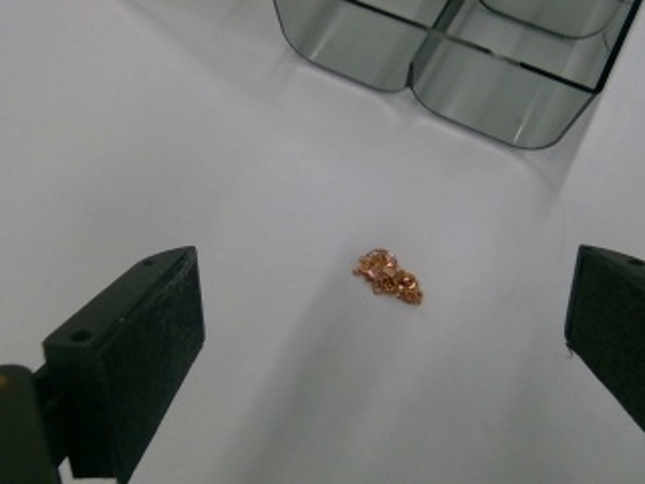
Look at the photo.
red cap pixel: not in view
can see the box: yes
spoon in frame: no
